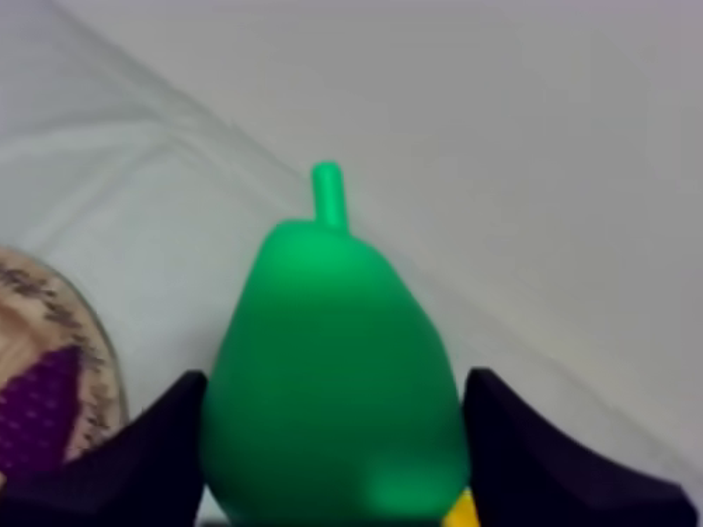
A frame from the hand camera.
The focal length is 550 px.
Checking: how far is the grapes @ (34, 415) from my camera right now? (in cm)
32.1 cm
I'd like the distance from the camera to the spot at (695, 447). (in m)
0.442 m
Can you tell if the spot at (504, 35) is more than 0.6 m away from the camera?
No
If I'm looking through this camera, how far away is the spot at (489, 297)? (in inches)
18.3 in
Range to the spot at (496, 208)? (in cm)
40.8 cm
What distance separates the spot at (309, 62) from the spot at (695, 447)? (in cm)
51.1 cm
